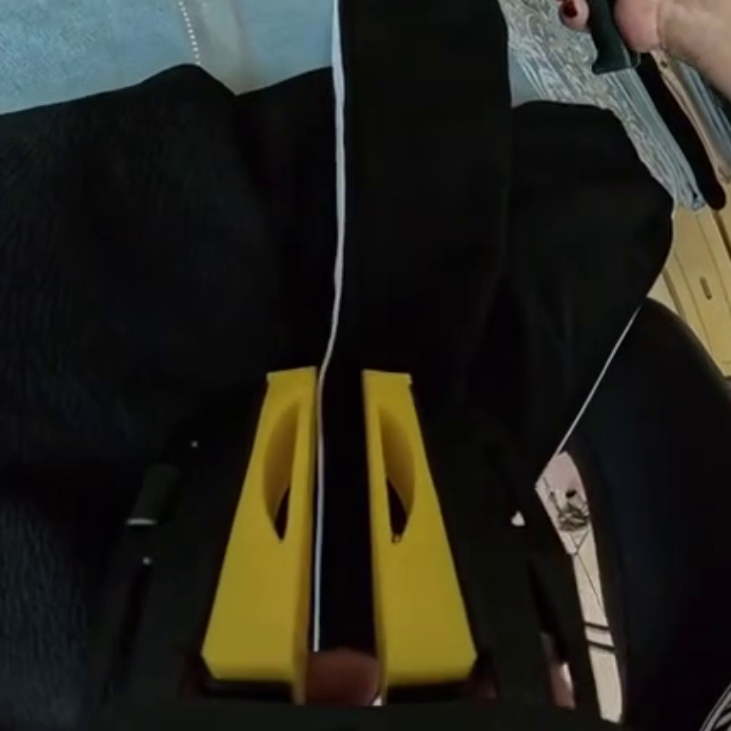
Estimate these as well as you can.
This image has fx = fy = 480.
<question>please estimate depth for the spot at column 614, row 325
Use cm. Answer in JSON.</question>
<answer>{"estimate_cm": 39.9}</answer>
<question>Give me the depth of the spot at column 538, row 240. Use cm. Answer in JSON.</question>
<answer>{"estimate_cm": 34.7}</answer>
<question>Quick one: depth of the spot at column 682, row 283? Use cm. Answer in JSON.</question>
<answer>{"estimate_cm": 177.7}</answer>
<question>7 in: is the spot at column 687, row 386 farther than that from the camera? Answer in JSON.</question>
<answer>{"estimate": true}</answer>
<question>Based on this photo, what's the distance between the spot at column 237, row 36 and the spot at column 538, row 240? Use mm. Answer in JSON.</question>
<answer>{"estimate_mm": 257}</answer>
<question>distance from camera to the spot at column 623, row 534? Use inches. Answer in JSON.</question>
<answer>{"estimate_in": 17.4}</answer>
